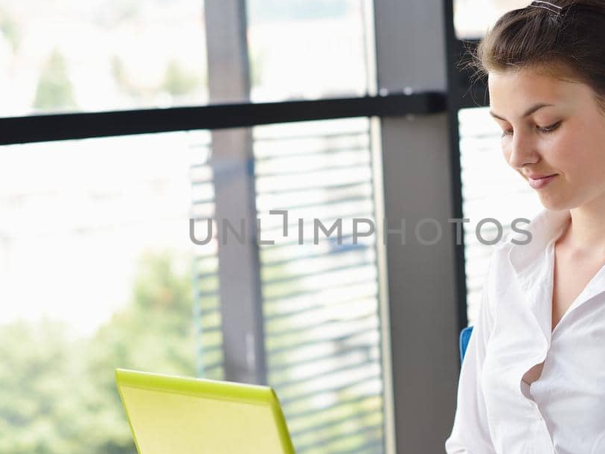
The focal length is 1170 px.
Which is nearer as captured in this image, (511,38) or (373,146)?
(511,38)

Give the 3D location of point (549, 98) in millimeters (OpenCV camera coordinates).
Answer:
(397, -206, 1865)

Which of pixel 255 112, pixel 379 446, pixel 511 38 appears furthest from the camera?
pixel 379 446

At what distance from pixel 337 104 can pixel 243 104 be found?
254mm

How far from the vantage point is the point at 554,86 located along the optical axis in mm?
1862

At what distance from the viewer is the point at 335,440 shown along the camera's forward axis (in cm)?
292

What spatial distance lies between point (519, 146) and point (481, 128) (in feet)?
3.97

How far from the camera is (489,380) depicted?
194 cm

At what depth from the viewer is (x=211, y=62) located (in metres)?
2.71

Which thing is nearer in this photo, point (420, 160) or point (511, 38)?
point (511, 38)

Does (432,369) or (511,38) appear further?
(432,369)

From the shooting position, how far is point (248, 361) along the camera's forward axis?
110 inches

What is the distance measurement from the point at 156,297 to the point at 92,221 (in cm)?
24

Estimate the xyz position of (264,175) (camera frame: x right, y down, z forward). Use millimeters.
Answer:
(-89, -121, 2755)

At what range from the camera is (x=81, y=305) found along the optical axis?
2557mm

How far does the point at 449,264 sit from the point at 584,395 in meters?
1.00

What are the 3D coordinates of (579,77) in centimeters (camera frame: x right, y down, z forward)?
(44, -24, 186)

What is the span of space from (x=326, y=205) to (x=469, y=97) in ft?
1.42

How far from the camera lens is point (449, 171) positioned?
2.75 metres

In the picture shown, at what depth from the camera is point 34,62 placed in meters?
2.45

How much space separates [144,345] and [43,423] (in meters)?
0.28

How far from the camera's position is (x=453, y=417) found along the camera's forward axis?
2.84m

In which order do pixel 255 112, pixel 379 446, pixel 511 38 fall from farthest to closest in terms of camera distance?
pixel 379 446 > pixel 255 112 > pixel 511 38
